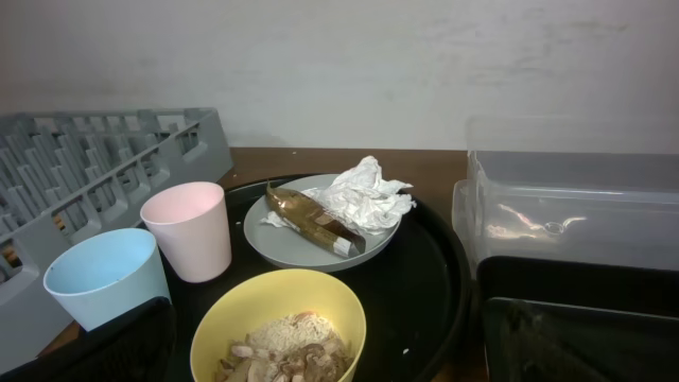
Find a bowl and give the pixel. (340, 340)
